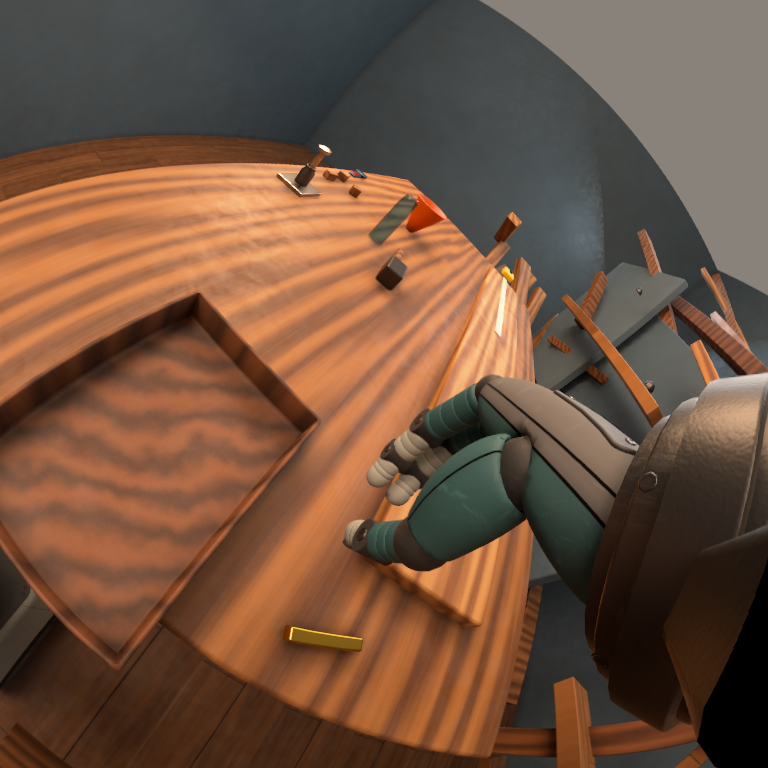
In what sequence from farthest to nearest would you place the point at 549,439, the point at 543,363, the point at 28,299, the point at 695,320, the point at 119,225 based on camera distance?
the point at 543,363
the point at 695,320
the point at 119,225
the point at 28,299
the point at 549,439

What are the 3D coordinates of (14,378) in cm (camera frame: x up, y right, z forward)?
(0.5, -32.7, 16.6)

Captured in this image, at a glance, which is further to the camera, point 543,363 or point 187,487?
point 543,363

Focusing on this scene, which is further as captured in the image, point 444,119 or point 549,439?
point 444,119

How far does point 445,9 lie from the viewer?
1761 millimetres

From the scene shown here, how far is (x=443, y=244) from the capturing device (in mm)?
1229

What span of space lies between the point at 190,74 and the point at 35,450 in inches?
100.25

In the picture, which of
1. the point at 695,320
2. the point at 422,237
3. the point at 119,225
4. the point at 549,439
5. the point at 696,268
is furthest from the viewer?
the point at 696,268

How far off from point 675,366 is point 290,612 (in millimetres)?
1621

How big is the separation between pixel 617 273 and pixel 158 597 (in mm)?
2805

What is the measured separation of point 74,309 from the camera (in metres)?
0.235

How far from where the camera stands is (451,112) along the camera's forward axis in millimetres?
2425

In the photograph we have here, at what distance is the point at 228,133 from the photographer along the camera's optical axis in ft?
6.794

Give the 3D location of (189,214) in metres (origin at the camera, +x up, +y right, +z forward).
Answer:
(0.263, -0.301, 0.413)

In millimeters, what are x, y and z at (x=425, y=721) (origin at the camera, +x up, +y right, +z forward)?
(-380, 47, 238)

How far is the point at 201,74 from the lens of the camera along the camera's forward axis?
131.5 centimetres

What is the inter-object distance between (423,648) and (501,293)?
1.272m

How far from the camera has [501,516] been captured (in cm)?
7.1

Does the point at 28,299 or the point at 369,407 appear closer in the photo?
the point at 28,299

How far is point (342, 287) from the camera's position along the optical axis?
1.899ft

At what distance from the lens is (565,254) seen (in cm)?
275.6

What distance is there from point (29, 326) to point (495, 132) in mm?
3475

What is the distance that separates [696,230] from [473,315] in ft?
10.889
